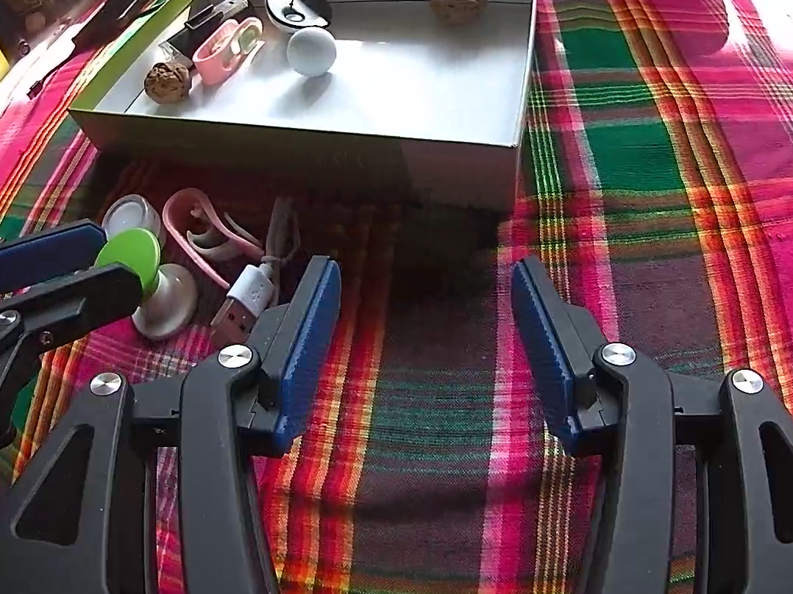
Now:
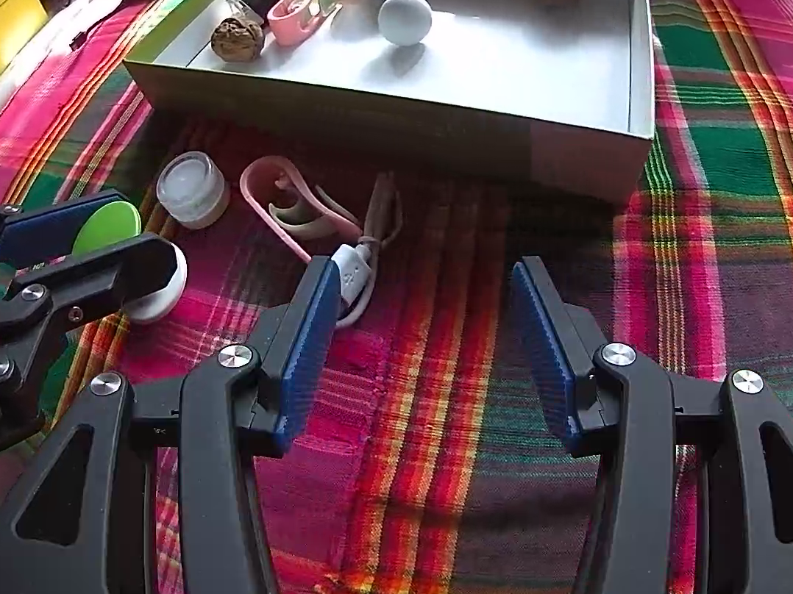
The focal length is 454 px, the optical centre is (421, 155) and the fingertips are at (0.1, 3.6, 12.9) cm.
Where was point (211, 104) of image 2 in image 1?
[146, 145]
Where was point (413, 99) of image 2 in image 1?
[313, 130]
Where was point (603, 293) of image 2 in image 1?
[489, 298]
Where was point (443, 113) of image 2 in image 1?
[341, 141]
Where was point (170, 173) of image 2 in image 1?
[114, 213]
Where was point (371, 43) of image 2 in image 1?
[285, 76]
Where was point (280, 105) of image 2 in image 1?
[204, 143]
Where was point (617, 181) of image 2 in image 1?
[499, 191]
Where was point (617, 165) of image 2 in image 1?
[499, 176]
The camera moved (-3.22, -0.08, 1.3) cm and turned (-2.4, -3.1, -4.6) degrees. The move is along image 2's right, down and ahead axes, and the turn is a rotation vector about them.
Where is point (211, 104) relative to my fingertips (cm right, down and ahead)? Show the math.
Same point in image 1: (146, 145)
Lens distortion: too large to triangulate
Depth ≈ 19.3 cm
Right of the camera ≈ -9.7 cm
Down from the camera ≈ -2.4 cm
Offset = (right, down, depth) − fingertips = (-9.7, -2.4, 19.3) − (0.1, 3.6, 12.9) = (-9.8, -6.0, 6.4) cm
Between the fingers? no
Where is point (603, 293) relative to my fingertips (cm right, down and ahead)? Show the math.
Same point in image 1: (489, 298)
Lens distortion: too large to triangulate
Depth ≈ 13.1 cm
Right of the camera ≈ 5.8 cm
Down from the camera ≈ 4.4 cm
Offset = (right, down, depth) − fingertips = (5.8, 4.4, 13.1) − (0.1, 3.6, 12.9) = (5.7, 0.8, 0.2) cm
Between the fingers? no
